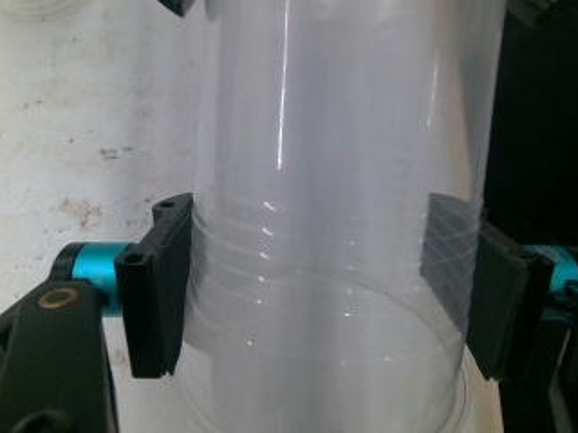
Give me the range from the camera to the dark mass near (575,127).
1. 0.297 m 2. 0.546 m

1

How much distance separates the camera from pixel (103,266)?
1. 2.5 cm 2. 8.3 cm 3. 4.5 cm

2

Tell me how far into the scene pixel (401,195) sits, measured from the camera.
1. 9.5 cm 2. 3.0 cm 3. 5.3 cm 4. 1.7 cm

1

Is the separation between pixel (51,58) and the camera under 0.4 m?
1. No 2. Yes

2

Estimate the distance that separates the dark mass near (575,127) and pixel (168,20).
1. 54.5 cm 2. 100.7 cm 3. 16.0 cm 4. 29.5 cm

4

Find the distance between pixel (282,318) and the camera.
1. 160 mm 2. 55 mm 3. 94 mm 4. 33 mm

3

